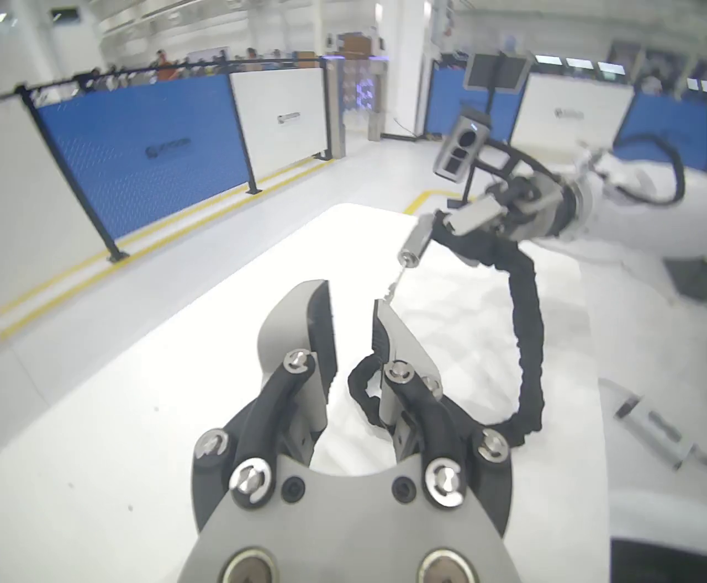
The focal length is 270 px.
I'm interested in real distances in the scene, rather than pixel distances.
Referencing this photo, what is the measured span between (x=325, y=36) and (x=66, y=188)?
145.19 inches

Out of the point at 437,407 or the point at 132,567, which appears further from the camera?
the point at 132,567

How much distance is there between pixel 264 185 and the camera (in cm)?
275.2

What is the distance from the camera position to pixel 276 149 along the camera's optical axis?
2.749 m

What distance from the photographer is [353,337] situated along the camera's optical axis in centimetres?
37.2

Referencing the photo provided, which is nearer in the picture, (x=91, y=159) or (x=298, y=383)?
(x=298, y=383)

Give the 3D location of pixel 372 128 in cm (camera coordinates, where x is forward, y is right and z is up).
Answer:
(386.1, 41.5, 254.4)

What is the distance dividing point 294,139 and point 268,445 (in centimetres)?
338.7

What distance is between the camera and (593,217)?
261 mm

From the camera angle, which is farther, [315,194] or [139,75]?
[315,194]

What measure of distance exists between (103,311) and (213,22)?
14.112 feet

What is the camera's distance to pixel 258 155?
2.601 meters

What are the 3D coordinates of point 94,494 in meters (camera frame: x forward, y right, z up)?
(0.231, -0.242, -0.189)

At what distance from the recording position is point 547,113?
2.823m

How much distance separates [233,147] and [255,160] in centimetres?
28.7

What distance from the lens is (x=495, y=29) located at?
2962mm

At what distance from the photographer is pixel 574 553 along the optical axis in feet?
0.636
